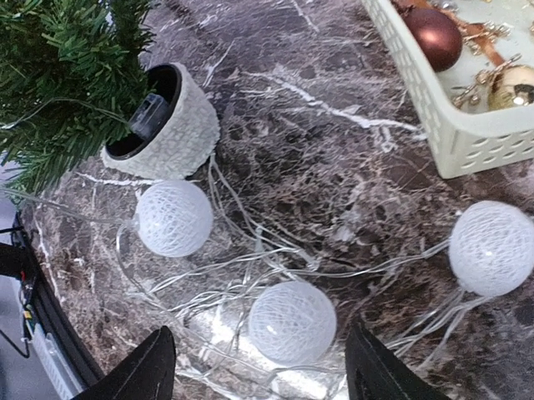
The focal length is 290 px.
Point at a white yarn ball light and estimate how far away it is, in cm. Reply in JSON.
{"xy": [173, 218], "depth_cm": 16.1}
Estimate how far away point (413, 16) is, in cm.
14.9
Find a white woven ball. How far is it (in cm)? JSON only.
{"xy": [492, 237], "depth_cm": 10.0}
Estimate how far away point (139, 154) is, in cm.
20.5
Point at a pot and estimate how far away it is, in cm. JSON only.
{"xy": [180, 146], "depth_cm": 22.0}
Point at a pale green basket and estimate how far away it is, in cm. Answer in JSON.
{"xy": [470, 143], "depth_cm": 10.6}
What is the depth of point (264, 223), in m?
0.211
